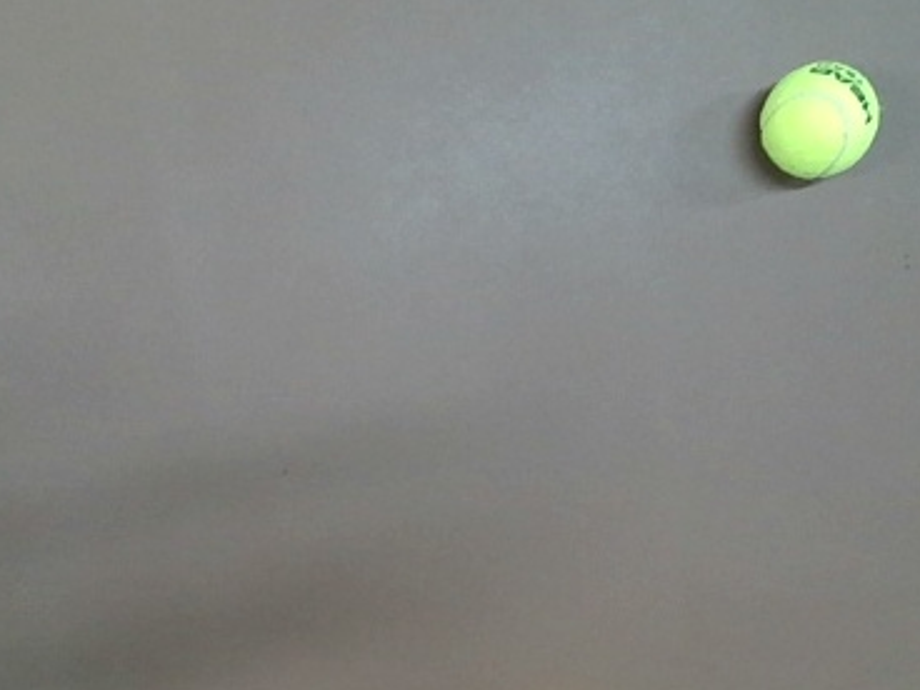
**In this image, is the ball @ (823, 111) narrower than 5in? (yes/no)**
yes

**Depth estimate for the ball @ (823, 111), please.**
Maybe 55.6cm.

